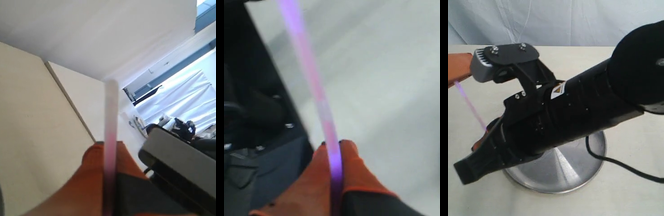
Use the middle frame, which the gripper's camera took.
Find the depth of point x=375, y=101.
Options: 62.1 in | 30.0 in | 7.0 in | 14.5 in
14.5 in
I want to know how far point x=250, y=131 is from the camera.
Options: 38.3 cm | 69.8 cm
38.3 cm
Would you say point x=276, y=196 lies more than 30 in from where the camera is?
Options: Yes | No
No
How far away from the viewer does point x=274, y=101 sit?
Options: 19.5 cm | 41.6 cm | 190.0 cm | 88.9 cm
41.6 cm
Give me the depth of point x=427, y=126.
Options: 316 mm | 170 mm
316 mm
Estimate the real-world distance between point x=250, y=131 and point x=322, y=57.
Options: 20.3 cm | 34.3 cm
20.3 cm
